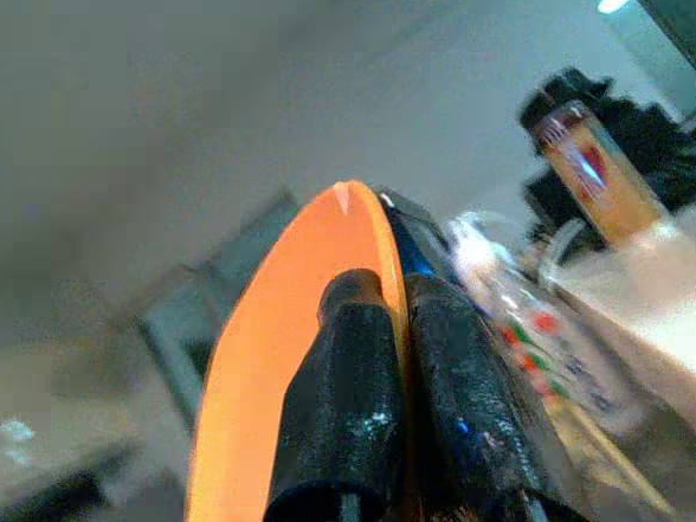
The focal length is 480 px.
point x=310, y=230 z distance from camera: 7 in
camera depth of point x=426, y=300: 3 in
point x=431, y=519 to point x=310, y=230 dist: 5 in
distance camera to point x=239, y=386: 9 in
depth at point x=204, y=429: 10 in
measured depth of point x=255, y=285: 9 in
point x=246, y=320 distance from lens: 9 in
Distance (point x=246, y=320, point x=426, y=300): 6 in
